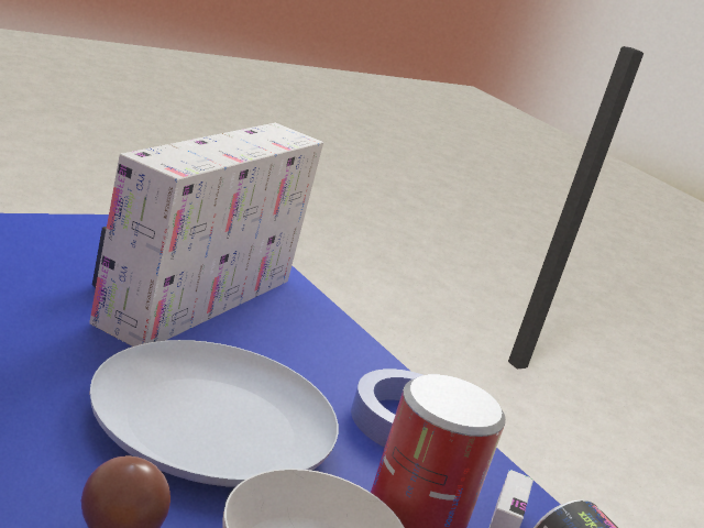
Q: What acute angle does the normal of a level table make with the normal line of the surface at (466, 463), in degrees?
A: ~90 deg
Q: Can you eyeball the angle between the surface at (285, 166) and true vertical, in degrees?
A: ~0 deg
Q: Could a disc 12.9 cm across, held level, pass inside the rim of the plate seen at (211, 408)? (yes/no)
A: Yes
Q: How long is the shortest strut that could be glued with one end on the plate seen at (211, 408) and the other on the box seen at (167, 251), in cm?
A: ~2.0 cm
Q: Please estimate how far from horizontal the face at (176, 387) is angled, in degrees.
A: ~0 deg
